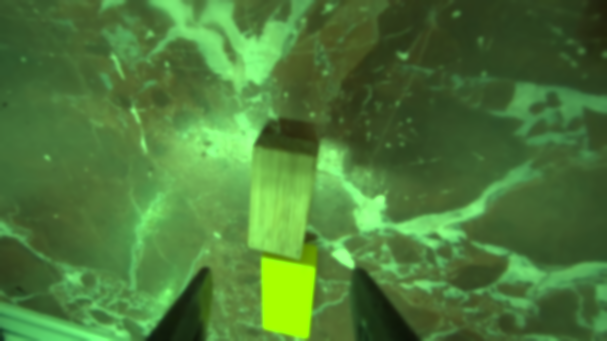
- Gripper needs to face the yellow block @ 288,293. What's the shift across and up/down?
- Aligning the claw with the yellow block @ 288,293 in the end effector's frame takes 4 mm to the right and 54 mm down.
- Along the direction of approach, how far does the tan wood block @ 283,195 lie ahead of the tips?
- Looking down the gripper's axis, the fingertips are behind the tan wood block @ 283,195 by 33 mm.
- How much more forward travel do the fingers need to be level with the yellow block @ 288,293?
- The fingertips would draw even with the yellow block @ 288,293 after a forward move of 30 mm.
